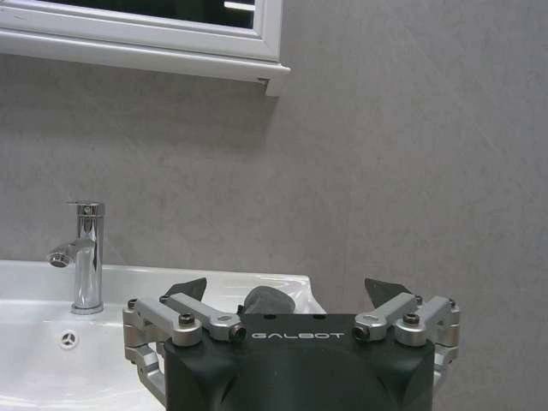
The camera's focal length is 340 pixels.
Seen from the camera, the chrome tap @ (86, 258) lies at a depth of fifty-six centimetres.
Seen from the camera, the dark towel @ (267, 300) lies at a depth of fifty-four centimetres.
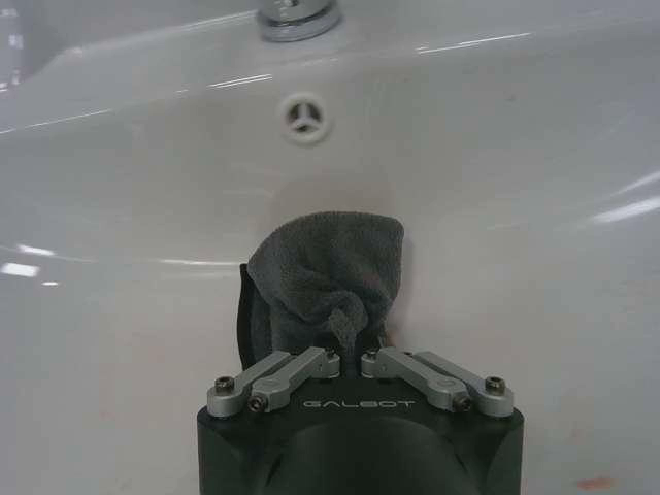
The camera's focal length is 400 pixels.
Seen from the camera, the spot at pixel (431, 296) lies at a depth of twenty-four centimetres.
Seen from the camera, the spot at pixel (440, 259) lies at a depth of twenty-four centimetres.
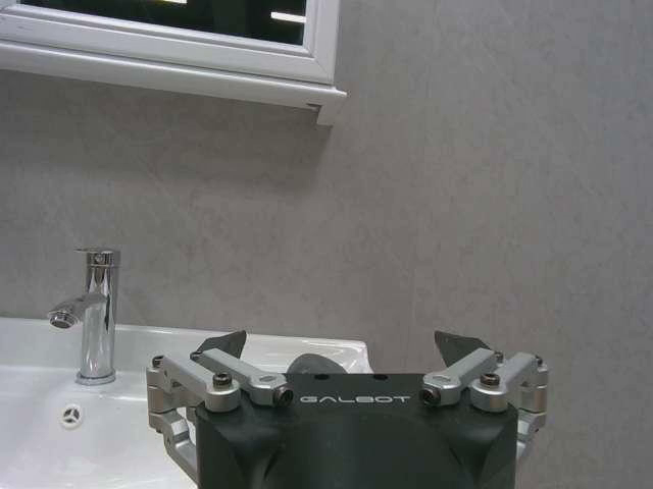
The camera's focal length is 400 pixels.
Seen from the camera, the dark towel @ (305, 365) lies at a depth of fifty-five centimetres.
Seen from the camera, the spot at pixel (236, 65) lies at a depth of fifty-five centimetres.
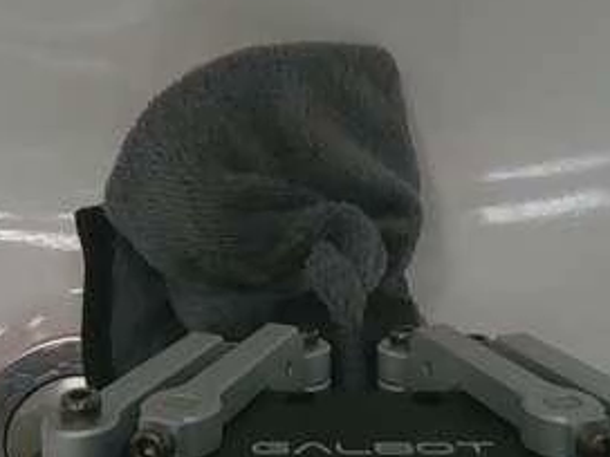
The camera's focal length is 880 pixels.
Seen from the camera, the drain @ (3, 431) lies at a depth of twenty-seven centimetres.
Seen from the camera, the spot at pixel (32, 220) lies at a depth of twenty-nine centimetres.
